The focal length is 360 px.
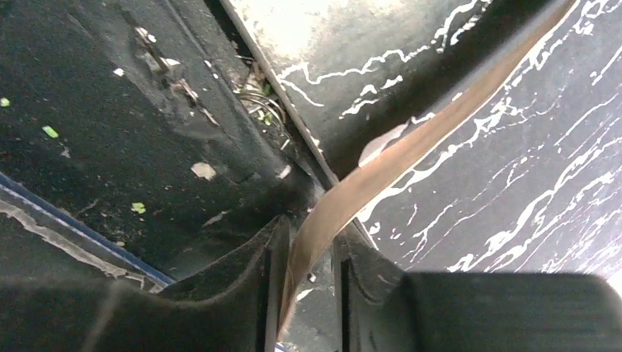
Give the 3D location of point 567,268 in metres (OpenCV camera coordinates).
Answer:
(0.282, 0.101, 0.375)

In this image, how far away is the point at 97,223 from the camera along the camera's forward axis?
0.112 metres

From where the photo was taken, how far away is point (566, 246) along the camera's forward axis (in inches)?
13.00

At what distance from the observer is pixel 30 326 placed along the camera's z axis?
32 millimetres

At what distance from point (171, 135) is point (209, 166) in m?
0.016

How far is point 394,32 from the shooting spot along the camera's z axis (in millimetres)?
121

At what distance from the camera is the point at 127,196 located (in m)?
0.112

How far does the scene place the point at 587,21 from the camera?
0.165 meters

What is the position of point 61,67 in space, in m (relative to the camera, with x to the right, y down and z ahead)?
(-0.060, -0.026, 0.088)

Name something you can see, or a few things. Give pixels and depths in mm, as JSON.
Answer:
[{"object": "tan strip", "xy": [421, 137], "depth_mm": 143}]

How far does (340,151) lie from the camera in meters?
0.138

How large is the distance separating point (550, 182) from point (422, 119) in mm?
152

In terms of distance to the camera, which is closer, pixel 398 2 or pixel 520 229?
pixel 398 2

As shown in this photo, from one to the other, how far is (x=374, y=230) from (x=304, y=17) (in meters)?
0.107

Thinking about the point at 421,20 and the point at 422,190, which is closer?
the point at 421,20

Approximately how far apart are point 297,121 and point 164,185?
0.157ft

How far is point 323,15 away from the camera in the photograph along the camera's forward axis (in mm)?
107

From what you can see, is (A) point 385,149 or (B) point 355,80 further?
(A) point 385,149
